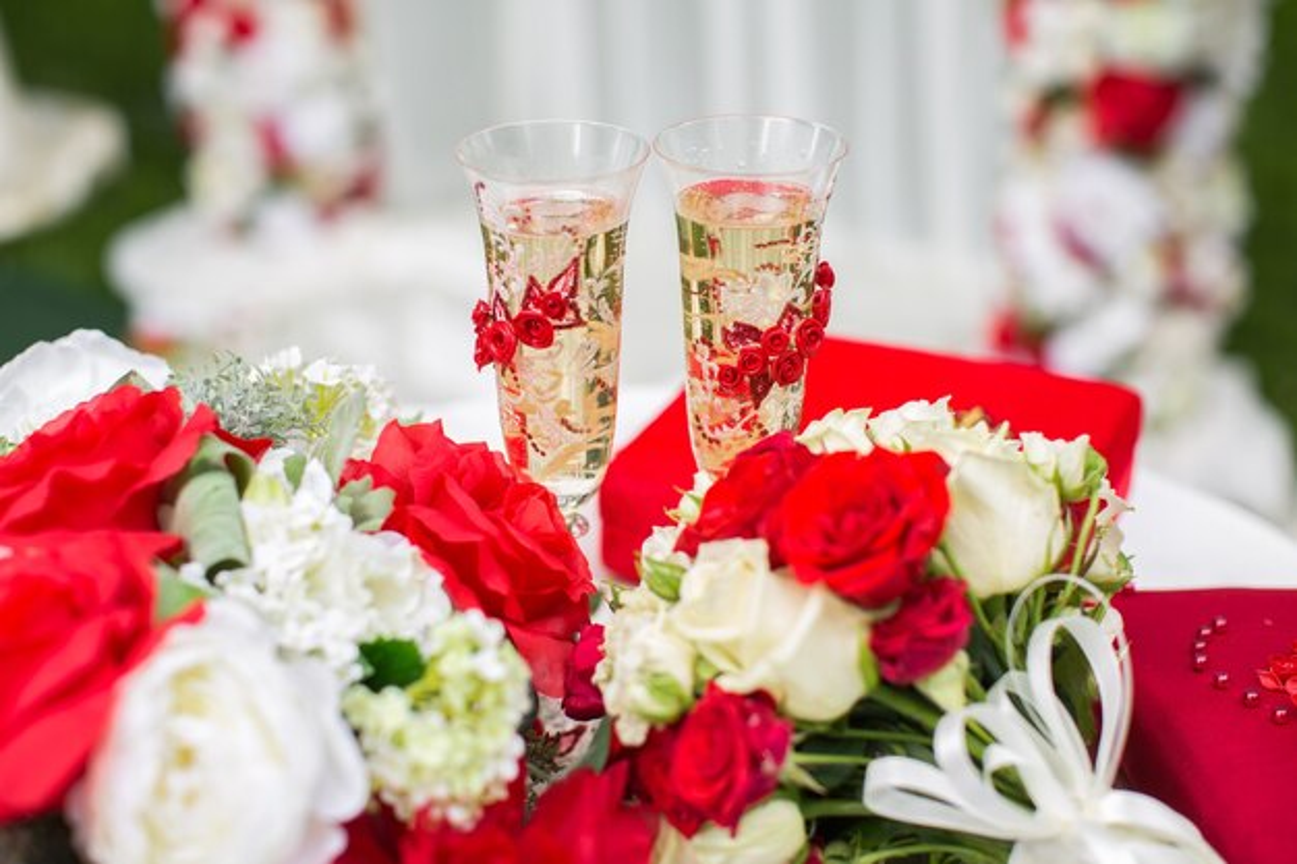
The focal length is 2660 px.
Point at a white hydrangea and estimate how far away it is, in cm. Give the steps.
Location: (328, 572)
Endpoints: (243, 500), (425, 649)
Span in pixels = √((425 − 243)² + (649 − 500)²) = 235 px
True span ≈ 6.8 cm
Distance = focal length × true span / span in pixels = 2660 × 6.8 / 235 = 77.0 cm
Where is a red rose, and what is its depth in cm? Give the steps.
Location: (487, 539)
Endpoints: (388, 425), (572, 637)
Span in pixels = √((572 − 388)² + (637 − 425)²) = 281 px
True span ≈ 8.9 cm
Distance = focal length × true span / span in pixels = 2660 × 8.9 / 281 = 84.2 cm
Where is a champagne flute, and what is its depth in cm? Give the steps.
Location: (556, 291)
Endpoints: (552, 121), (577, 535)
Span in pixels = √((577 − 552)² + (535 − 121)²) = 415 px
True span ≈ 14.6 cm
Distance = focal length × true span / span in pixels = 2660 × 14.6 / 415 = 93.6 cm
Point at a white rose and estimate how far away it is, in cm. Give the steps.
Location: (773, 630)
Endpoints: (688, 570), (862, 697)
Span in pixels = √((862 − 688)² + (697 − 570)²) = 215 px
True span ≈ 6.3 cm
Distance = focal length × true span / span in pixels = 2660 × 6.3 / 215 = 77.9 cm
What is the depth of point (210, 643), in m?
0.724
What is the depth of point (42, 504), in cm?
78.4
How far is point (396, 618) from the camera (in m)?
0.779
